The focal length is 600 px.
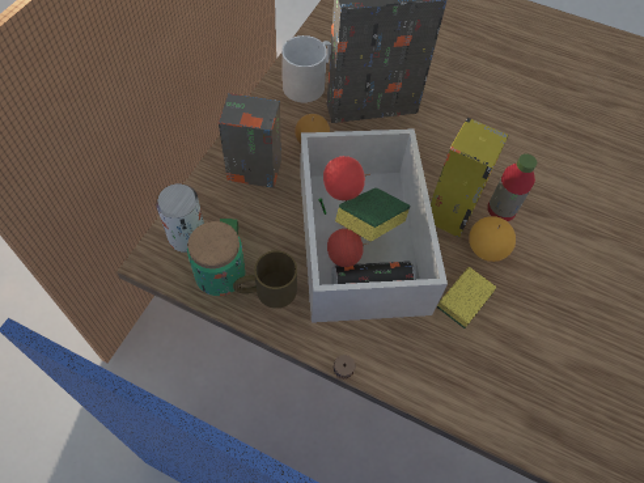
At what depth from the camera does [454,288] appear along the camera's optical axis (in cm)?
99.8

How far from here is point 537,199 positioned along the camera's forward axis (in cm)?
112.5

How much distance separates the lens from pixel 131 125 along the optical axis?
4.435 ft

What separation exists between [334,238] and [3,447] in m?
1.248

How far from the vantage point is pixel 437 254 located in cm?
92.1

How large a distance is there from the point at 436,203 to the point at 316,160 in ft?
0.757

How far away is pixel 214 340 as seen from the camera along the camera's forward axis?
1817 millimetres

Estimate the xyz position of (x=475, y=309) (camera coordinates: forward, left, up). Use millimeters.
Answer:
(981, -250, -109)

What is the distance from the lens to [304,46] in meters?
1.198

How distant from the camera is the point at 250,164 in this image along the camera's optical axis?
1.059m

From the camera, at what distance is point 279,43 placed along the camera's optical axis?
8.058 feet

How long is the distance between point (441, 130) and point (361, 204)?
1.086 ft

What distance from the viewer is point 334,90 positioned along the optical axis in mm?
1114

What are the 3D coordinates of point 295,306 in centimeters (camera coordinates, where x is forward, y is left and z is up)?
(99.9, 4.4, -10.7)

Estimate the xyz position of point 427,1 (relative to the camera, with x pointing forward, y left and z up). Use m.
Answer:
(0.968, -0.176, 0.399)

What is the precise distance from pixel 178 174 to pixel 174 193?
754mm
